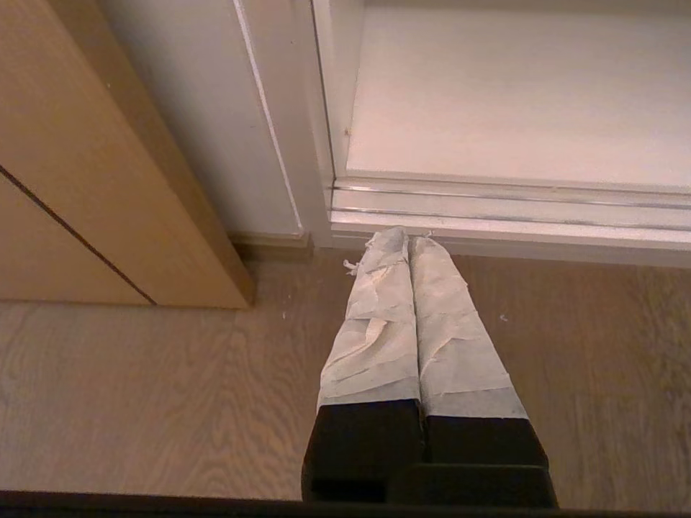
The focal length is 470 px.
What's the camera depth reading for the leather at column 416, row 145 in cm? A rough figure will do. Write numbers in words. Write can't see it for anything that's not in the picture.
can't see it
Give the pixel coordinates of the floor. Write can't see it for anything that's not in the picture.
column 115, row 403
